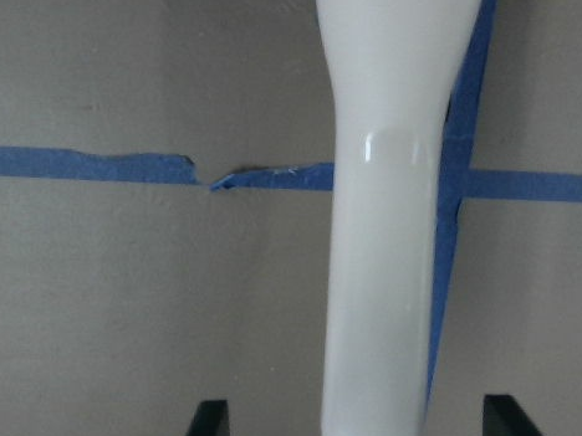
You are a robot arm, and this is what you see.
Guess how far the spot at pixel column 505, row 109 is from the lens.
It's 17.6 centimetres away.
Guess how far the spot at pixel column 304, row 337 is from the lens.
It's 21.0 centimetres away.
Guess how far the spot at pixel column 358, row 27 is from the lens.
It's 12.4 centimetres away.
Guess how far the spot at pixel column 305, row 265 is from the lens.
It's 19.8 centimetres away.
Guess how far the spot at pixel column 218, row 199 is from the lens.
It's 18.9 centimetres away.
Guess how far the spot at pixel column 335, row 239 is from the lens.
It's 13.7 centimetres away.
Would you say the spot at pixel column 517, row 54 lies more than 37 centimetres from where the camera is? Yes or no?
no
